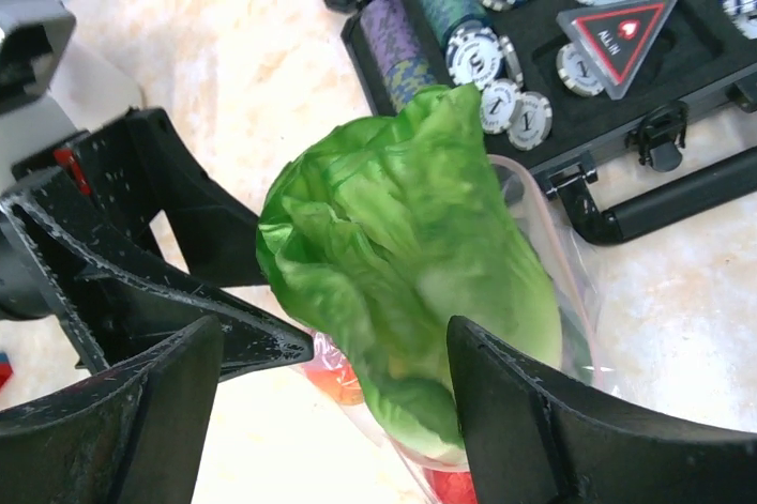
(1) Relative to the hand, does the green lettuce fall on the left or right?
Solution: right
(2) What forward advance puts the fingertips level with the green lettuce? Give it in cm. Round it.
Solution: 3 centimetres
